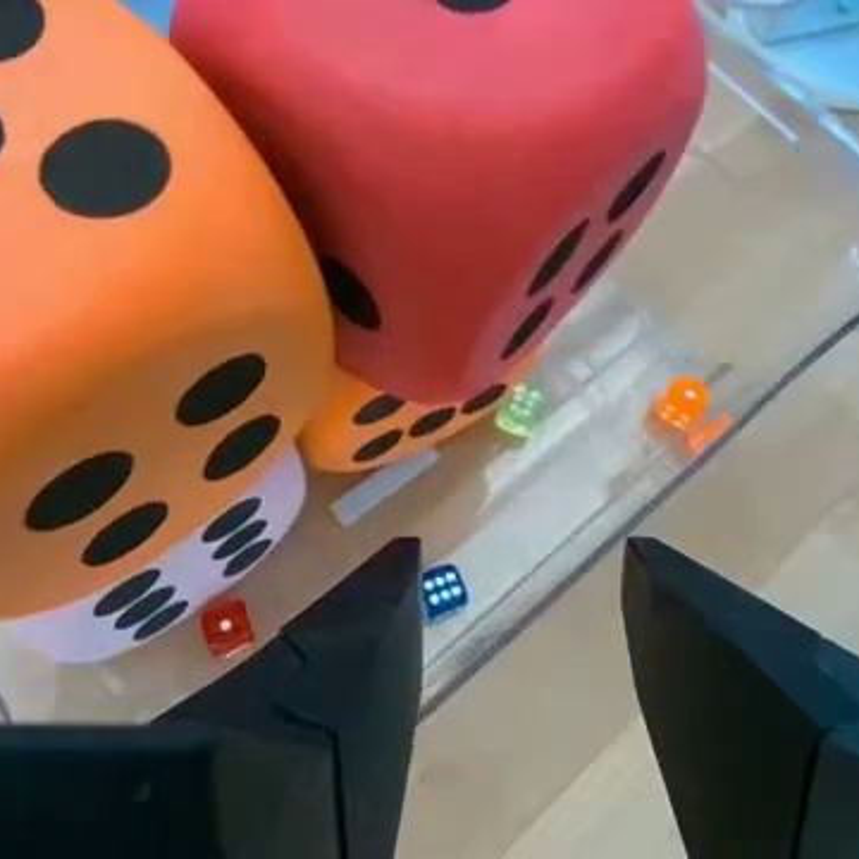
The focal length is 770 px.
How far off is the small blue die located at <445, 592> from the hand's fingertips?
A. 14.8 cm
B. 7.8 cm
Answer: A
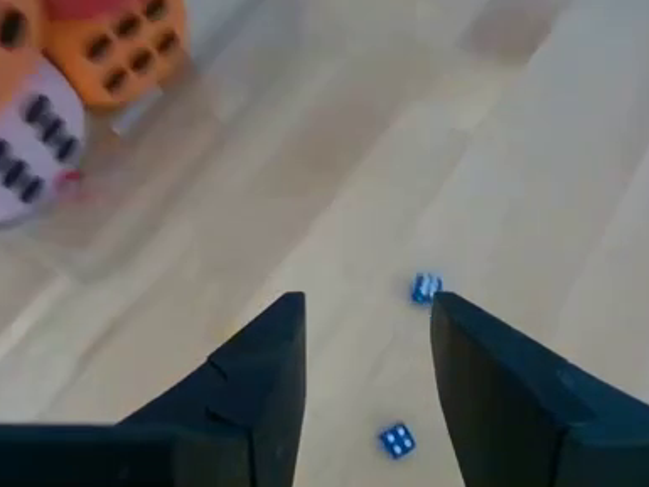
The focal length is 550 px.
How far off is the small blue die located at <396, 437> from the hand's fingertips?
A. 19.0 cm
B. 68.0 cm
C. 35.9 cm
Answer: A
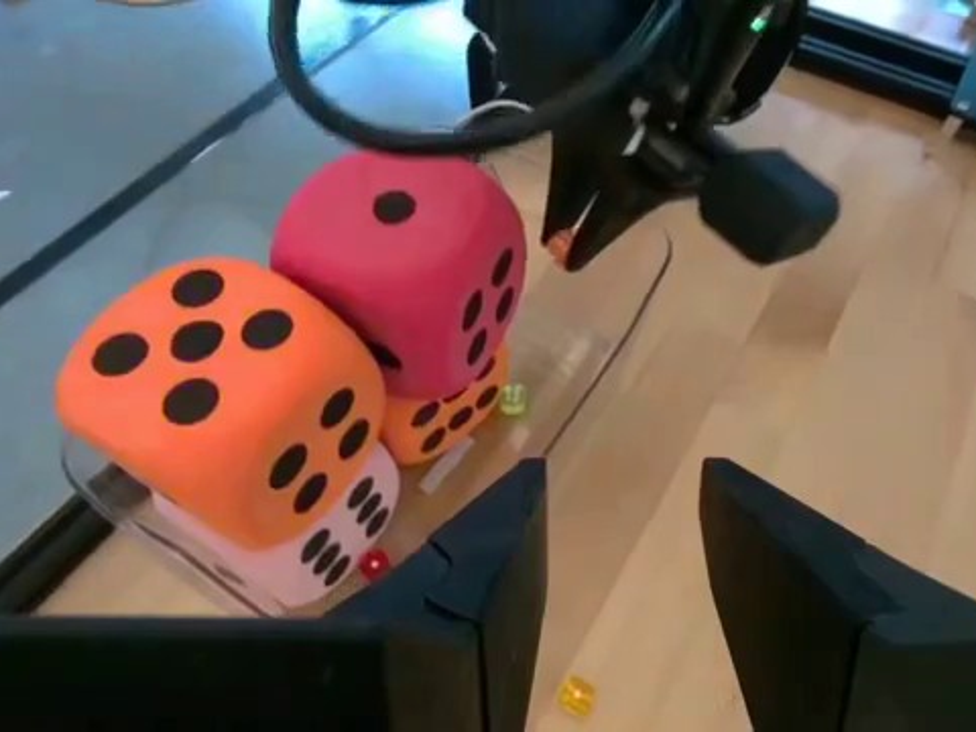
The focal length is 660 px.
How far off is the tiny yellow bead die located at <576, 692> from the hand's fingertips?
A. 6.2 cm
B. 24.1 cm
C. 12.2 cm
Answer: B
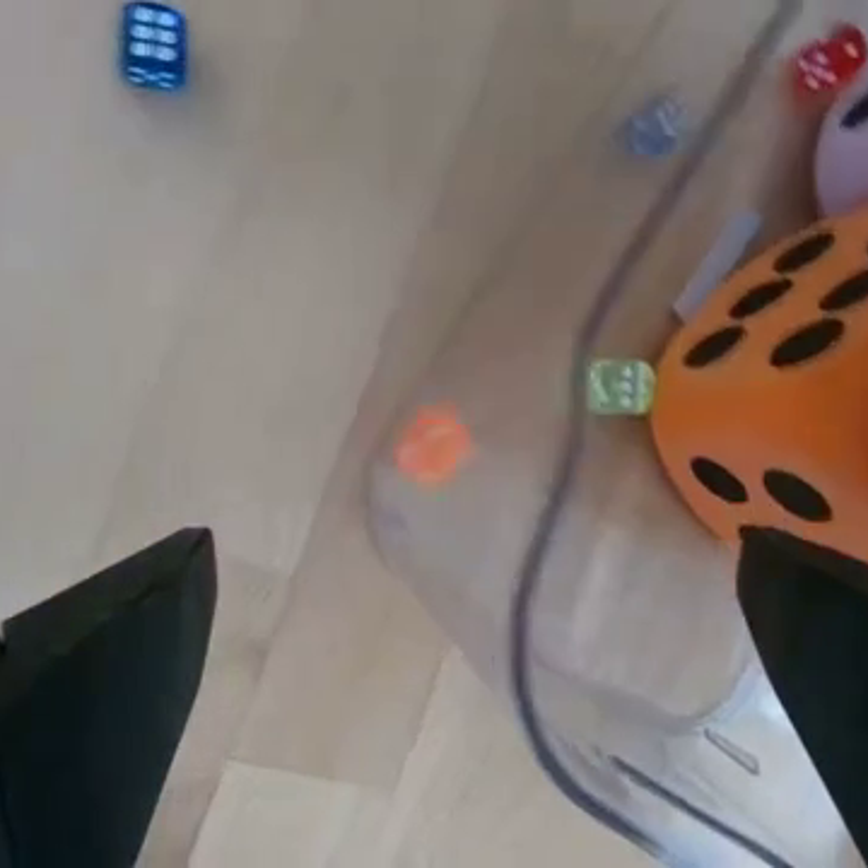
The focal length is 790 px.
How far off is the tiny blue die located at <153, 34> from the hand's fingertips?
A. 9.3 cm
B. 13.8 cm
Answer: B
